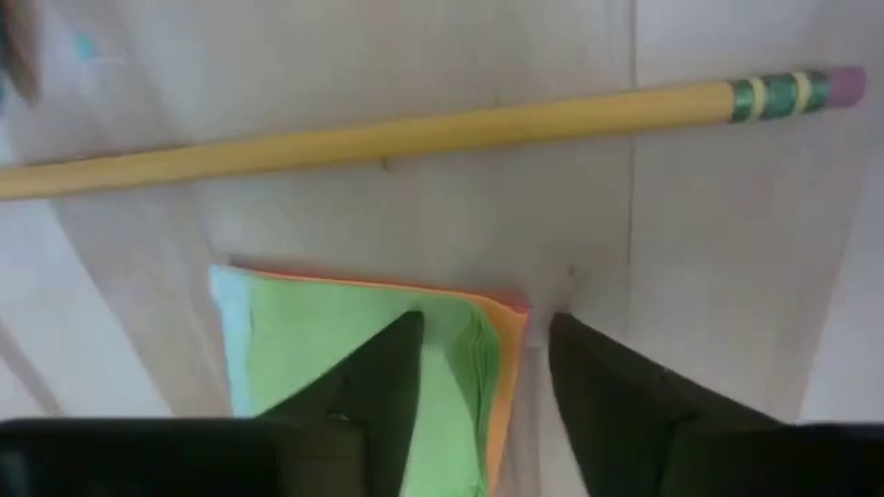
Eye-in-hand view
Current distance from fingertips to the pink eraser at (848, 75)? About 8.0 cm
